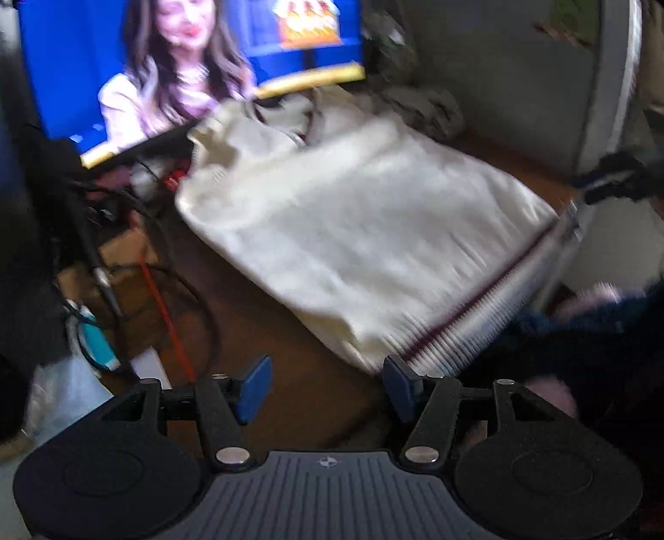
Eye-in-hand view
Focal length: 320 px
Input: Camera distance of pixel column 458, row 170?
Output: The photo places pixel column 458, row 170 at a depth of 449 millimeters.
Input: Camera distance of pixel column 362, row 440?
Output: The photo places pixel column 362, row 440 at a depth of 205 millimeters.
Input: Camera distance of pixel column 267, row 281?
Output: The photo places pixel column 267, row 281 at a depth of 306 millimeters.
Input: Camera distance of pixel column 166, row 169?
Output: The photo places pixel column 166, row 169 at a depth of 466 millimeters.
Input: Camera distance of pixel column 104, row 455?
Output: The photo places pixel column 104, row 455 at a depth of 48 millimeters.
Input: Camera distance of pixel column 259, row 425?
Output: The photo places pixel column 259, row 425 at a depth of 214 millimeters.
